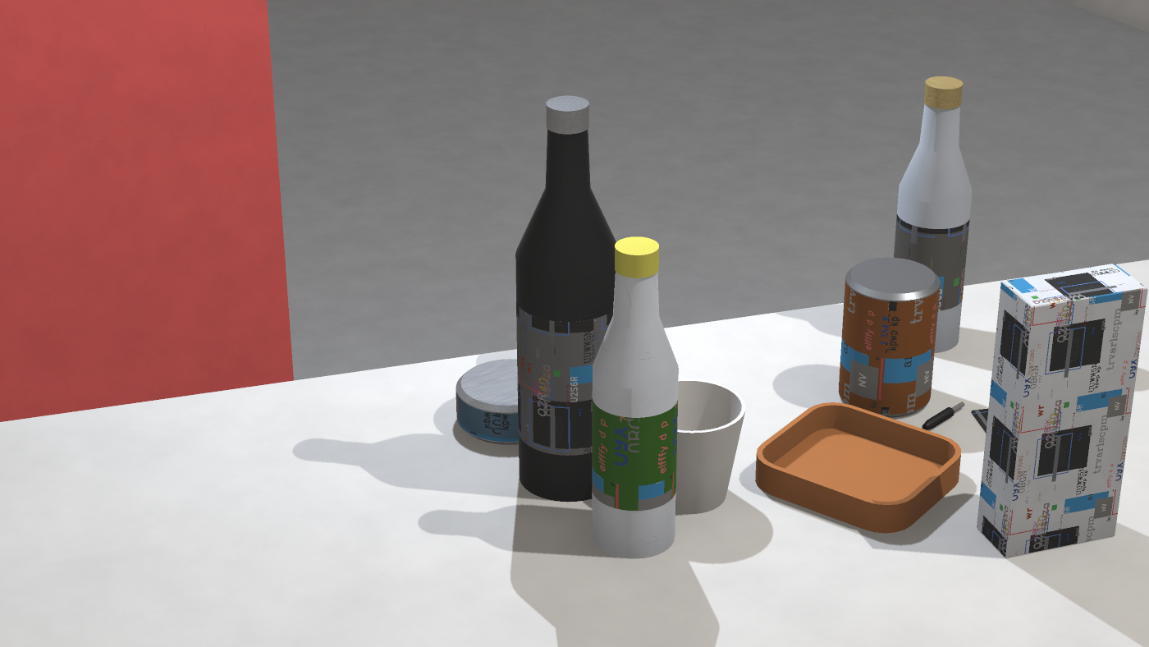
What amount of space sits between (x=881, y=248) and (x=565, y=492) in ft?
7.41

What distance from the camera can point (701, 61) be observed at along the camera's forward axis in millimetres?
4600

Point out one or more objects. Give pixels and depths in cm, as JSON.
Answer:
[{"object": "can", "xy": [889, 336], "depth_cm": 163.7}]

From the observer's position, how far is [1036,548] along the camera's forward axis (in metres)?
1.50

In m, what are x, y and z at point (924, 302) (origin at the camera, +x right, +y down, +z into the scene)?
(0.272, -0.016, 1.630)

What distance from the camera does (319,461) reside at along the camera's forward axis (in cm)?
161.5

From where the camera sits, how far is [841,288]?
3587mm

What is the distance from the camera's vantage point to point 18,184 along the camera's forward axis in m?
2.82

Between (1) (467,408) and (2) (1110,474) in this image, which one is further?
(1) (467,408)

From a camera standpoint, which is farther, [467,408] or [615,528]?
[467,408]

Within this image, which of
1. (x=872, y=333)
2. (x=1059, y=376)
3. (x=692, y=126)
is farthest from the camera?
(x=692, y=126)

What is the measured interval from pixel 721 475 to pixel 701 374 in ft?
0.70

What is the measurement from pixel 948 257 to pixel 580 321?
390 millimetres

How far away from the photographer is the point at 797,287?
141.36 inches

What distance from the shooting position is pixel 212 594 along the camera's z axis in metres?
1.45

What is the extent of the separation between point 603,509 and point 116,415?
437 millimetres

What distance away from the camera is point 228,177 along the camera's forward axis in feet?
9.54

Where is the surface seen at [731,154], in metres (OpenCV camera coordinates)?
(0.309, -0.331, 4.124)
